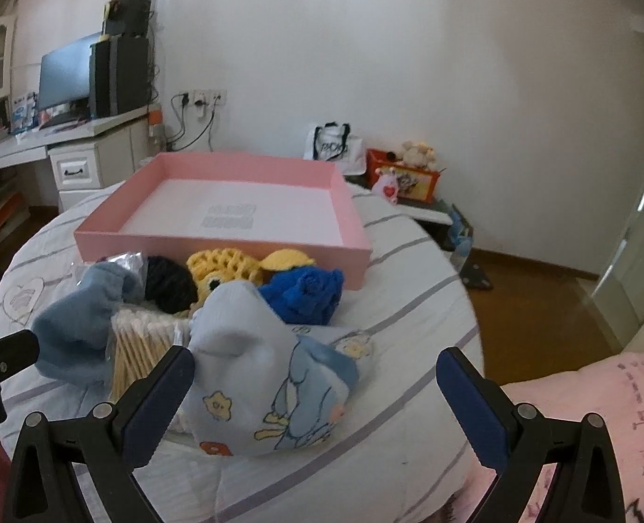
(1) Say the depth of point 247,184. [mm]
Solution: 431 mm
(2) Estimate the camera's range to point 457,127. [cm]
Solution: 131.5 cm
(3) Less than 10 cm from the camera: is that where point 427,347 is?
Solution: nope
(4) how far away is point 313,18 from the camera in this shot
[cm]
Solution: 100.3 cm
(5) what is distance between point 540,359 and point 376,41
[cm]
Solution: 182.8 cm
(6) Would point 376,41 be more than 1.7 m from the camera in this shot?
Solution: nope
